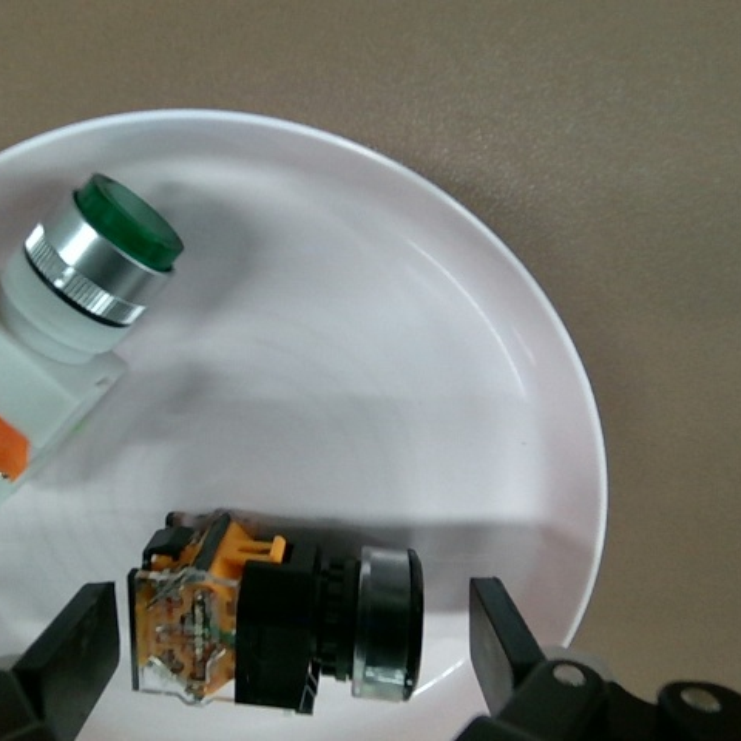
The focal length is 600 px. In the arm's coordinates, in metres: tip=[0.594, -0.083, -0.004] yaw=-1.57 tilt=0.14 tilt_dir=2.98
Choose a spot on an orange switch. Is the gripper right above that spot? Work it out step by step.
Orange switch: pixel (275, 616)
Where the gripper would land: (292, 590)
Gap right in the picture ≈ -0.002 m
Gap up in the picture ≈ 0.013 m (measured parallel to the ground, though from here the point appears below the landing spot)
Picture right, in the arm's axes = (cos(yaw), sin(yaw)) = (cos(-1.57), sin(-1.57)) = (0.001, -1.000)
Picture up, in the arm's axes = (-sin(yaw), cos(yaw)) = (1.000, 0.001)
Move = gap right · picture right + gap up · picture up = -0.002 · (0.001, -1.000) + 0.013 · (1.000, 0.001) = (0.013, 0.002) m
Target = tip + move = (0.594, -0.083) + (0.013, 0.002) = (0.607, -0.081) m
Length of the move = √(0.013² + 0.002²) = 0.013 m
Lined up (within 0.02 m)? 0.013 < 0.02, so yes
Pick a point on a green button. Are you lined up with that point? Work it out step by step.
Green button: pixel (43, 341)
Where the gripper would land: (292, 590)
Gap right in the picture ≈ -0.046 m
Gap up in the picture ≈ 0.076 m
Picture right, in the arm's axes = (cos(yaw), sin(yaw)) = (cos(-1.57), sin(-1.57)) = (0.001, -1.000)
Picture up, in the arm's axes = (-sin(yaw), cos(yaw)) = (1.000, 0.001)
Move = gap right · picture right + gap up · picture up = -0.046 · (0.001, -1.000) + 0.076 · (1.000, 0.001) = (0.076, 0.046) m
Target = tip + move = (0.594, -0.083) + (0.076, 0.046) = (0.670, -0.037) m
Length of the move = √(0.076² + 0.046²) = 0.089 m
Lined up (within 0.02 m)? 0.089 ≥ 0.02, so no
